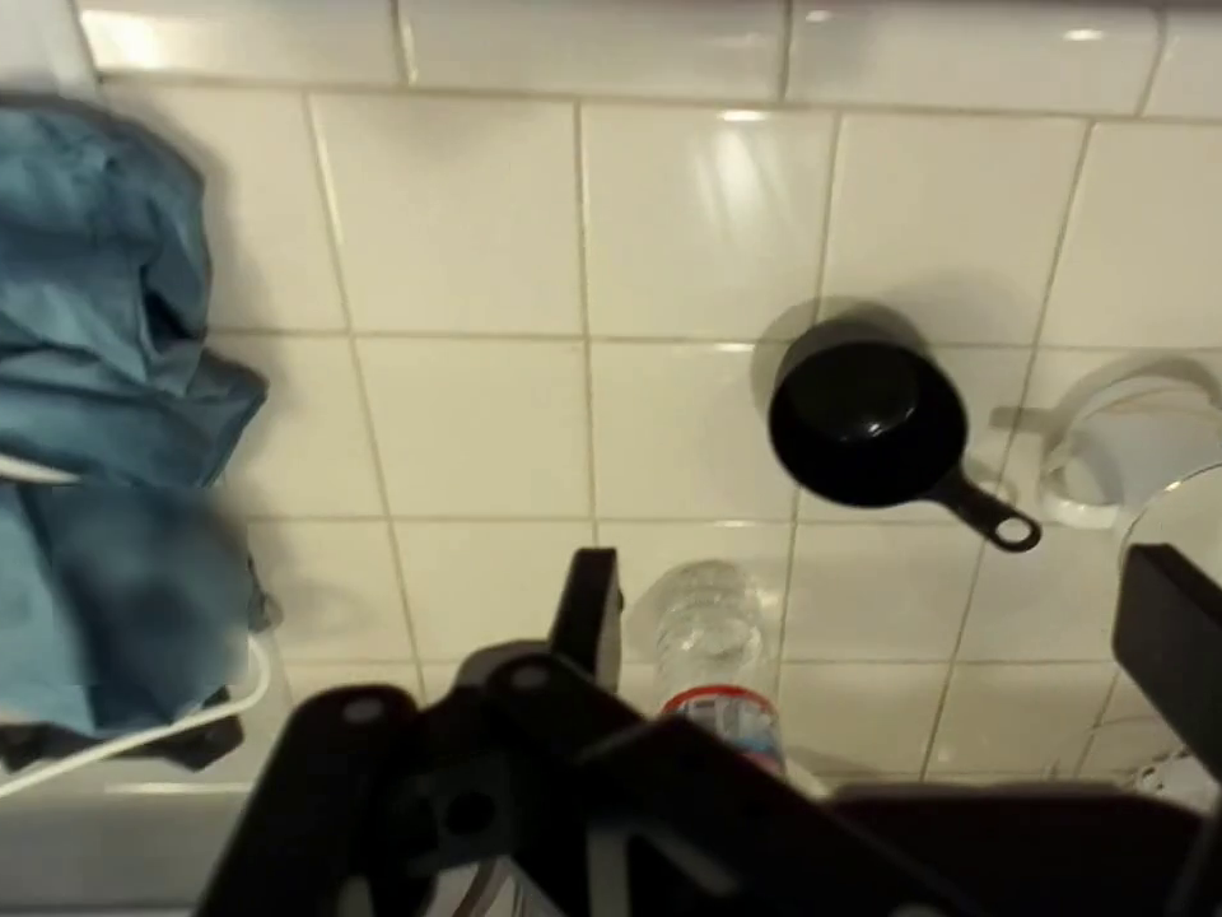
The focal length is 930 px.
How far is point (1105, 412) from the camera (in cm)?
46.5
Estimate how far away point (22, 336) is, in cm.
40.6
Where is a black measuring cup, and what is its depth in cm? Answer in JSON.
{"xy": [866, 409], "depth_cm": 45.7}
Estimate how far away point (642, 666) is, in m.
0.58
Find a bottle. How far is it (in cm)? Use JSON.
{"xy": [713, 673], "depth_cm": 57.0}
